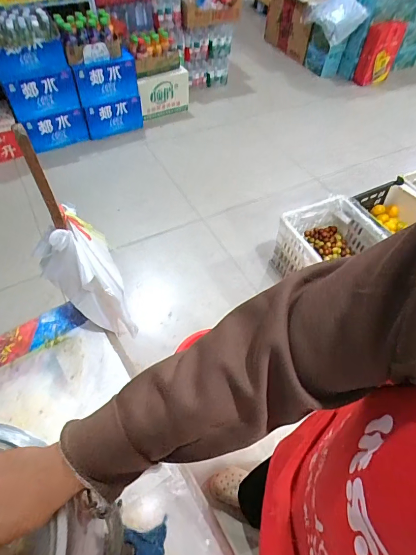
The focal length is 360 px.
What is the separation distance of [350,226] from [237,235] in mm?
667

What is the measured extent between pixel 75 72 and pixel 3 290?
1.423m

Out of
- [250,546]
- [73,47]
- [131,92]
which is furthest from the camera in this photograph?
[131,92]

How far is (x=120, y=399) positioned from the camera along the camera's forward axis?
32.6cm

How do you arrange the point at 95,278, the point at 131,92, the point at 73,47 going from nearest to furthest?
the point at 95,278
the point at 73,47
the point at 131,92

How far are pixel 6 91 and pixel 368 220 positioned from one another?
6.740 feet

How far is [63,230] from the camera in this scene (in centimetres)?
73.9

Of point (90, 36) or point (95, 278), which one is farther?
point (90, 36)

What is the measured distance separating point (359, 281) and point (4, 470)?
0.360m

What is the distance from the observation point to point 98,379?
85.2 cm

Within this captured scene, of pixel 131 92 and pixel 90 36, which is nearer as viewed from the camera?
pixel 90 36

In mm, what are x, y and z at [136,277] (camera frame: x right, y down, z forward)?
(-322, -1, 1609)

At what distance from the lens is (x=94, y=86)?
7.450 ft

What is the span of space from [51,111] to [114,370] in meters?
2.006

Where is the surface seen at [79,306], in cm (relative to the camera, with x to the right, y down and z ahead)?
(-31.2, 7.1, 86.2)

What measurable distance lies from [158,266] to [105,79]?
1371mm

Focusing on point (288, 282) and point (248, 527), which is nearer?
point (288, 282)

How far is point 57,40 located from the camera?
6.618 ft

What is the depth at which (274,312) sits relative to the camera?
29.2 centimetres

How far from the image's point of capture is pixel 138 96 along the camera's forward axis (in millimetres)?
2505

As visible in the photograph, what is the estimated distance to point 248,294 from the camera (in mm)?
1631

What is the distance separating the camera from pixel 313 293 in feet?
0.948

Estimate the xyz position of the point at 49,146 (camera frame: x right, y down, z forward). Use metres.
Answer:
(-1.074, -0.883, 2.404)
